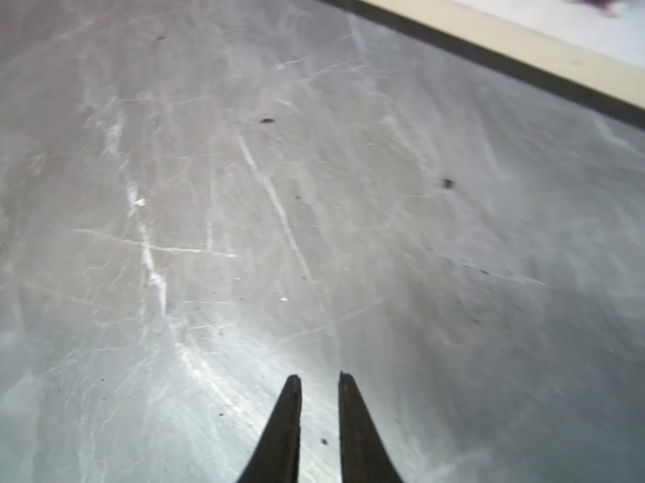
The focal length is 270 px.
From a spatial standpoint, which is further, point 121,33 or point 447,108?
point 121,33

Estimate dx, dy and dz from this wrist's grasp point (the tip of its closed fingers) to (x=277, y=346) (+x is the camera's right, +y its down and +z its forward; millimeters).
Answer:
(-27, 17, 85)

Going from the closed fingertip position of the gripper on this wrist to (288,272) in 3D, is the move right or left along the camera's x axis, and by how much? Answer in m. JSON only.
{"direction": "left", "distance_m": 0.022}

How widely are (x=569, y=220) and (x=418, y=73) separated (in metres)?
0.142

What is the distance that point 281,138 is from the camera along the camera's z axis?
0.689ft

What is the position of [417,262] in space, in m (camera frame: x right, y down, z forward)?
(0.063, 0.013, 0.182)

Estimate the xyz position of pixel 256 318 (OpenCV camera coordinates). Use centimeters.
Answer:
(-4.5, 4.9, 18.5)

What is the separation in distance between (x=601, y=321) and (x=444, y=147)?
5.38 inches

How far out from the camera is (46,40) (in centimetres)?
25.7

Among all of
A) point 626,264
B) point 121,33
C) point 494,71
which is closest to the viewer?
point 626,264

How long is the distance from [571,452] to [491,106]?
0.206 metres

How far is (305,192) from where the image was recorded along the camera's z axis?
0.199m

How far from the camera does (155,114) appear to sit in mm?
226

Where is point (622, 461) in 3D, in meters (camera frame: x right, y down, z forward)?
(0.162, 0.111, 0.152)

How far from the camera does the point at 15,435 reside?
187 millimetres

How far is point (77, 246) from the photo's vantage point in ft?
0.688

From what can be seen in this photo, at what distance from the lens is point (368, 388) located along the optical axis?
17.1 cm

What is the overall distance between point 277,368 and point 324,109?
18.0 cm

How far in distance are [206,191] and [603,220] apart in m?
0.272

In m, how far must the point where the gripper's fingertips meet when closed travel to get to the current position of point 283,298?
0.095

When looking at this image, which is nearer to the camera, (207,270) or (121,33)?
(207,270)

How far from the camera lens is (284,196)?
0.658ft

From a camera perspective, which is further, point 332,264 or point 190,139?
point 190,139

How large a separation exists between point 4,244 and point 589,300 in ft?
1.395

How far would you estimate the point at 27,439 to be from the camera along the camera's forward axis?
186 mm

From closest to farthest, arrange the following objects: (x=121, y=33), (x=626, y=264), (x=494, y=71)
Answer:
(x=626, y=264)
(x=494, y=71)
(x=121, y=33)

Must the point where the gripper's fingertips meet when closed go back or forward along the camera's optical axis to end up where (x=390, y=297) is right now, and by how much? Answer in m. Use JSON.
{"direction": "forward", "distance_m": 0.084}
